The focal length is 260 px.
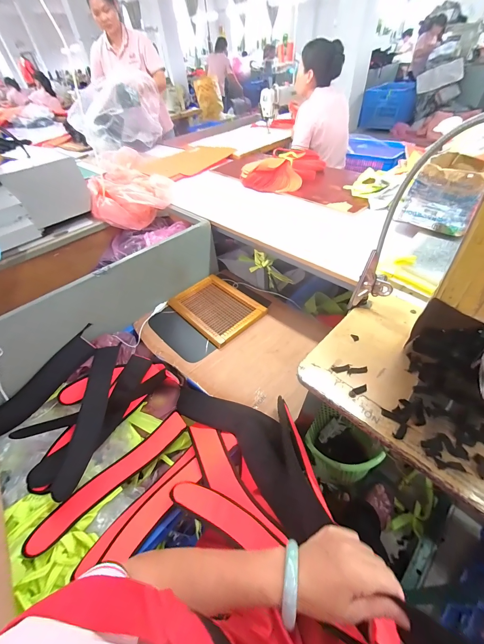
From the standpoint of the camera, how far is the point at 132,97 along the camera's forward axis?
1596 mm

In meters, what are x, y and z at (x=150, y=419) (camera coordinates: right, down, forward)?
(-0.290, 0.309, 0.815)

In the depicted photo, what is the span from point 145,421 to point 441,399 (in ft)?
2.514

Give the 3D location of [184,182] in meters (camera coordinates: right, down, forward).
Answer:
(-0.276, -0.670, 1.234)

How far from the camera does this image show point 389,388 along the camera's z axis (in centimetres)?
47.5

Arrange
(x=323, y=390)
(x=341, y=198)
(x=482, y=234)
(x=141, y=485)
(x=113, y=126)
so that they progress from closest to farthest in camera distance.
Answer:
1. (x=482, y=234)
2. (x=323, y=390)
3. (x=141, y=485)
4. (x=341, y=198)
5. (x=113, y=126)

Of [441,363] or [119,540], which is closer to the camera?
[441,363]

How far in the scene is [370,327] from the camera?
57.8cm

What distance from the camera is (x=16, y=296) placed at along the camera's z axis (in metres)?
0.982

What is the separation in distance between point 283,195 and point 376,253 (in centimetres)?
68.7

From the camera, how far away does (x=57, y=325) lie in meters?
0.783

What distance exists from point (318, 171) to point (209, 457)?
3.942 ft

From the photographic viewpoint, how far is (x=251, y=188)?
1164 mm

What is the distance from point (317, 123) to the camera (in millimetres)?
1360

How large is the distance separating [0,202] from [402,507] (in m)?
1.668

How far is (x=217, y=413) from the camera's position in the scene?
735mm

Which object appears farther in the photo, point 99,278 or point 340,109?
point 340,109

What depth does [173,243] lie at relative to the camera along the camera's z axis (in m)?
0.931

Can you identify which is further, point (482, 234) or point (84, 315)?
point (84, 315)

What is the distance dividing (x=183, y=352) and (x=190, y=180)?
0.867 metres

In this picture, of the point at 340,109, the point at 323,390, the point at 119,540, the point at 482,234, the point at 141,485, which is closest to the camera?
the point at 482,234

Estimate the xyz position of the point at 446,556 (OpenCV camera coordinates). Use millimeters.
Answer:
(647, 741, 813)

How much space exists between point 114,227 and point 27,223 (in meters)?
0.368
